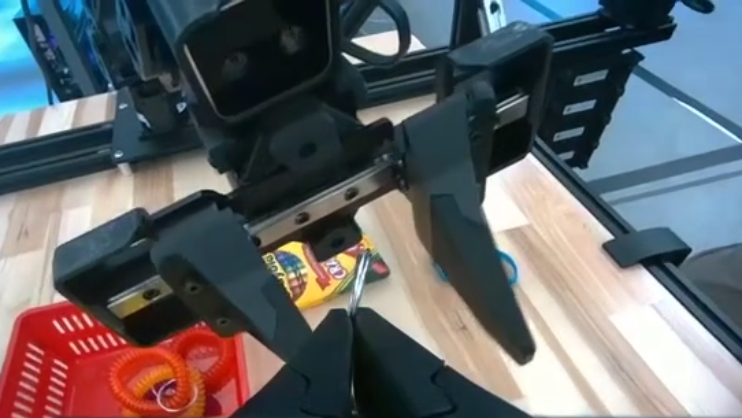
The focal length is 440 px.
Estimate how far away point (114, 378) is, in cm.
28.4
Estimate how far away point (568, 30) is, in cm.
56.1
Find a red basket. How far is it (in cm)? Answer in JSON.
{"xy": [62, 351], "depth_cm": 32.8}
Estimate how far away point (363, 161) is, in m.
0.16
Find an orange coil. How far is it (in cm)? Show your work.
Pixel: (141, 358)
Endpoints: (110, 382), (190, 382)
Apparent size = 190 - 110 = 80 px
Physical size: about 5.2 cm
Depth = focal length * physical size / apparent size = 440 * 5.2 / 80 = 28.6 cm
